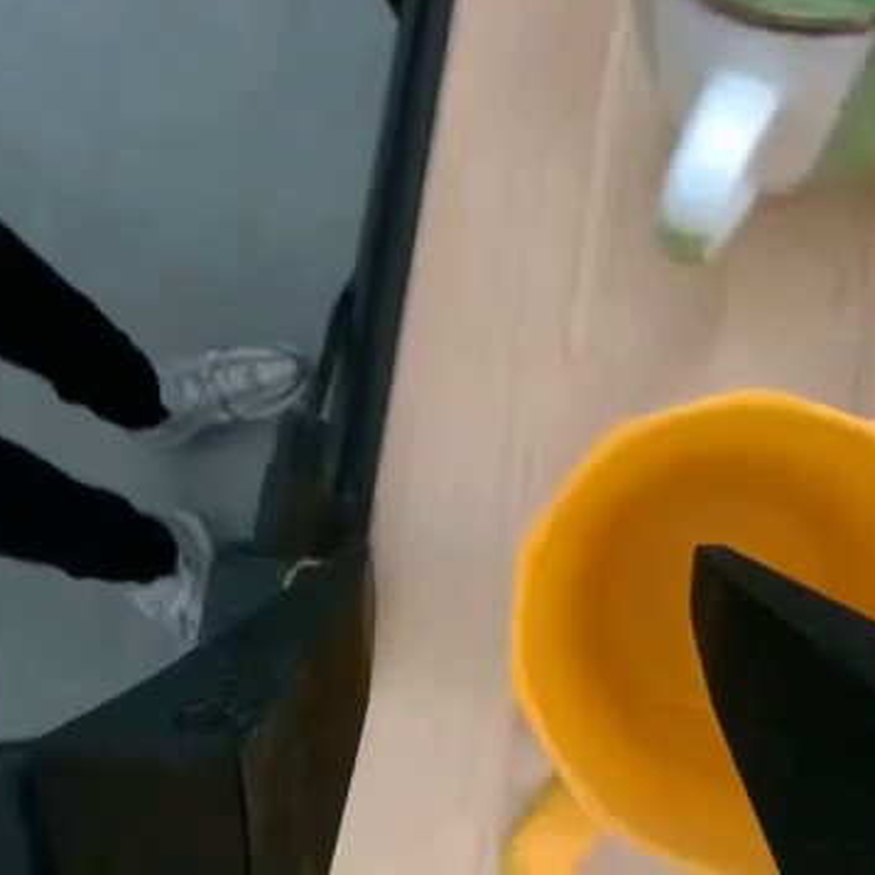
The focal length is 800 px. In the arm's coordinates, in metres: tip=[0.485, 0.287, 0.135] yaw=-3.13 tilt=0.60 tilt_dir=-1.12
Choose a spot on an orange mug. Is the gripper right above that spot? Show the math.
Orange mug: pixel (645, 606)
Spot straight below the gripper: (613, 578)
Offset right in the picture ≈ 0.007 m
Offset up in the picture ≈ -0.008 m
Picture right, in the arm's axes = (cos(yaw), sin(yaw)) = (cos(-3.13), sin(-3.13)) = (-1.000, -0.012)
Picture up, in the arm's axes = (-sin(yaw), cos(yaw)) = (0.012, -1.000)
Move = offset right · picture right + offset up · picture up = 0.007 · (-1.000, -0.012) + (-0.008) · (0.012, -1.000) = (-0.007, 0.008) m
New position = tip + move = (0.485, 0.287) + (-0.007, 0.008) = (0.478, 0.295) m
Length of the move = √((-0.007)² + 0.008²) = 0.011 m
Lined up (within 0.02 m)? 0.011 < 0.02, so yes
